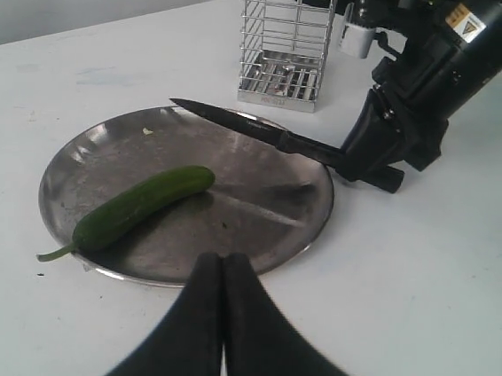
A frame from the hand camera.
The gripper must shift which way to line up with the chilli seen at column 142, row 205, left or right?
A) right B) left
B
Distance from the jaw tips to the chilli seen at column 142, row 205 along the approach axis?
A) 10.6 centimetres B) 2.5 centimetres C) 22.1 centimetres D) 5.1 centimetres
C
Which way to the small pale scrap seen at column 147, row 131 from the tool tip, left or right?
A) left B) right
A
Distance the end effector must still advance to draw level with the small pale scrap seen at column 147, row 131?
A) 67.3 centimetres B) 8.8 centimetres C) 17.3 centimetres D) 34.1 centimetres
D
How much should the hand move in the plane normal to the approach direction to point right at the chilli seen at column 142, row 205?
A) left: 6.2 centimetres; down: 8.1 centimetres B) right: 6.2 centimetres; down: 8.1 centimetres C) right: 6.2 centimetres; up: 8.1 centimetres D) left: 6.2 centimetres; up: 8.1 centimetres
A
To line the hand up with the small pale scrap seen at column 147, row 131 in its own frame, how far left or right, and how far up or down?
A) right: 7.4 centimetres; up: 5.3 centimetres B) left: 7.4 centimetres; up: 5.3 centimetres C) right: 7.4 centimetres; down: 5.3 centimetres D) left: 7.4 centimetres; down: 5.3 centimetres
D
